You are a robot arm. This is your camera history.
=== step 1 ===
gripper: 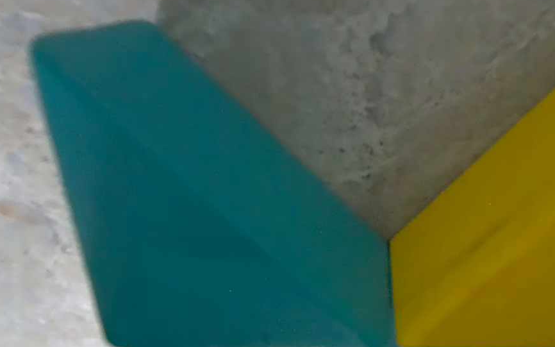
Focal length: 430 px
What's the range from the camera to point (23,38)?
The camera is 8.9 cm from point (23,38).
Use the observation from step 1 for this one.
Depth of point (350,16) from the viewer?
It's about 7.6 cm away.
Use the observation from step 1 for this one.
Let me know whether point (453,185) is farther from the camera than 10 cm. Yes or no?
No
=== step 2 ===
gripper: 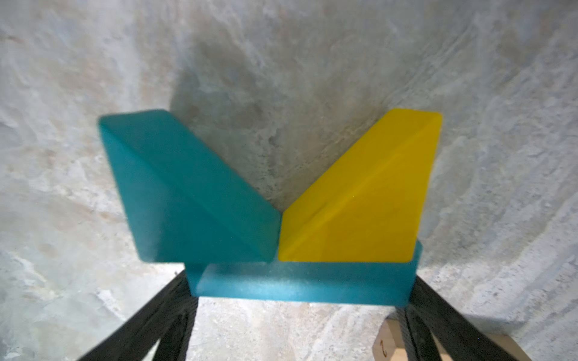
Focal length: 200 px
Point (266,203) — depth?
7.8 cm.
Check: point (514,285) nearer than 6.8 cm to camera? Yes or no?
No
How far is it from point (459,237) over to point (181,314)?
~13.1 cm
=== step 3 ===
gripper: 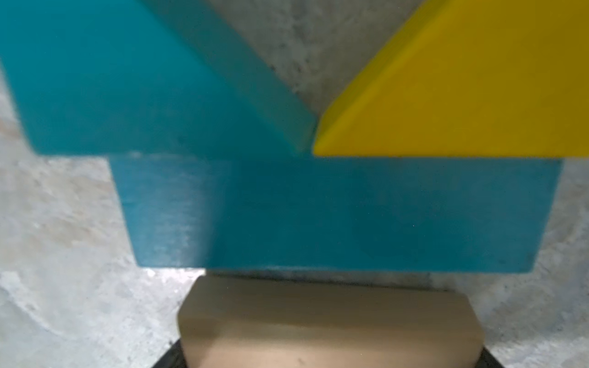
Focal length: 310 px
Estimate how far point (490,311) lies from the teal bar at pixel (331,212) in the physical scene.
Somewhere around 6.6 cm.
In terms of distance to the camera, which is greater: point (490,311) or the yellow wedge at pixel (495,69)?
The more distant is point (490,311).
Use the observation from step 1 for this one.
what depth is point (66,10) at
Looks like 8.6 cm.
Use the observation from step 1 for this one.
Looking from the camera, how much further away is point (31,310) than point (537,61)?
Around 3.9 cm deeper.
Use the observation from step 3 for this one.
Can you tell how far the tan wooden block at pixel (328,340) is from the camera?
Its depth is about 7.1 cm.
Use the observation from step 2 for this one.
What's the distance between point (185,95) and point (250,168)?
~3.5 cm
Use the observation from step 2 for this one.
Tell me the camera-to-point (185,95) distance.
7.7 cm from the camera.
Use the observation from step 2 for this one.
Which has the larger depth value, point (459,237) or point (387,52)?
It would be point (459,237).
